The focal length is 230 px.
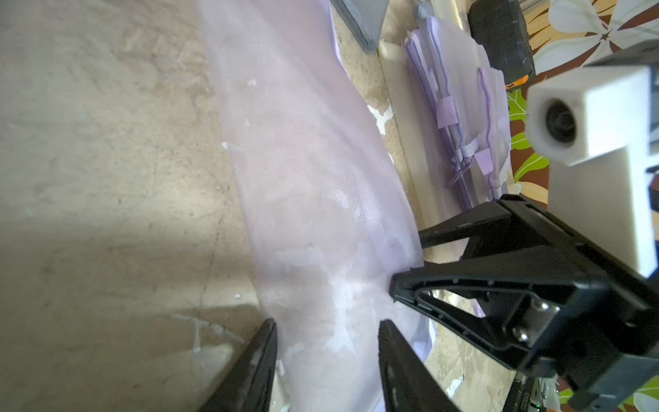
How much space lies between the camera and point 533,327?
11.4 cm

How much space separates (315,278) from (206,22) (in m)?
0.118

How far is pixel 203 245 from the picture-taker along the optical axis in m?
0.086

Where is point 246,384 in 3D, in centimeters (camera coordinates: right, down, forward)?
(-2.3, 4.6, 6.4)

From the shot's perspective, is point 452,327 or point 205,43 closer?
point 205,43

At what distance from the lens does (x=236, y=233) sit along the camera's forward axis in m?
0.095

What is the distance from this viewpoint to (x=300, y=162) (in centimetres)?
11.7

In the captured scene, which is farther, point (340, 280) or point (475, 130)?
point (475, 130)

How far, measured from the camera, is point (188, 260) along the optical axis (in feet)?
0.271

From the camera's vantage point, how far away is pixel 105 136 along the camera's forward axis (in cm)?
7.1

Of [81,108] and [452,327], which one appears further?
[452,327]

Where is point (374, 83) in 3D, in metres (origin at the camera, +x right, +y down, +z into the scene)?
(0.037, -0.087, 0.180)

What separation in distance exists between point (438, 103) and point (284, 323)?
19.6 cm

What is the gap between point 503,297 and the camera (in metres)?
0.124

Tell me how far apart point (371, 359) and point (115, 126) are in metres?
0.161

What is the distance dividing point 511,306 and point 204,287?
0.146 m

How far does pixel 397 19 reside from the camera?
0.221 meters

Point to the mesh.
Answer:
(302, 160)
